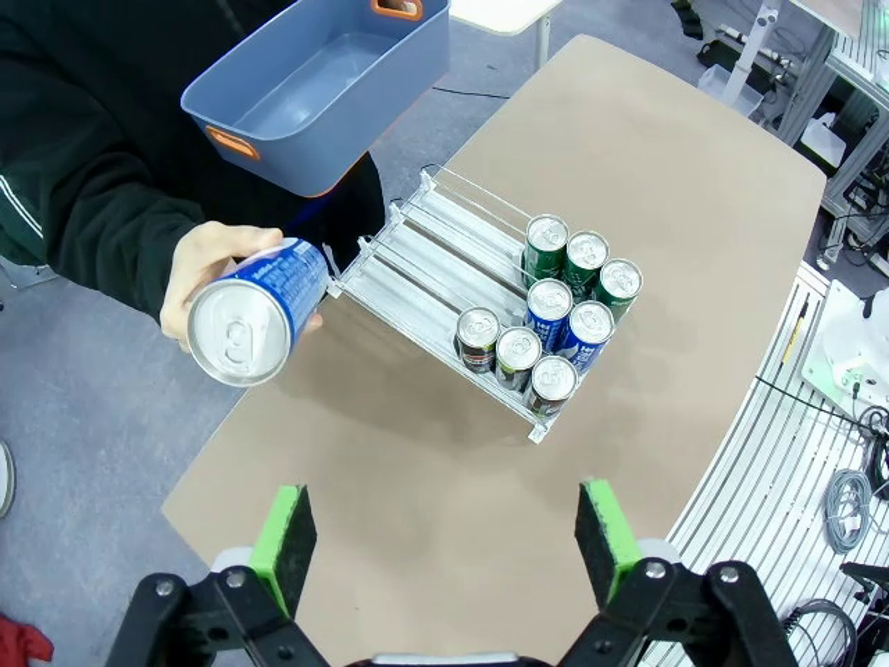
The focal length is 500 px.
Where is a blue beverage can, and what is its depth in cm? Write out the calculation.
Pixel: (588, 330)
Edge pixels: (568, 323), (603, 346)
Apparent span = sqrt((603 - 568)**2 + (346 - 323)**2) = 42 px
Real span ~ 4.7 cm
Distance = focal length * real span / apparent span = 500 * 4.7 / 42 = 56.0 cm
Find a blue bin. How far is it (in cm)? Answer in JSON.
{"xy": [300, 97], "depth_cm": 55.2}
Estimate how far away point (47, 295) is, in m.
1.857
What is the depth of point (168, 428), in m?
1.603
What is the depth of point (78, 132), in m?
0.416
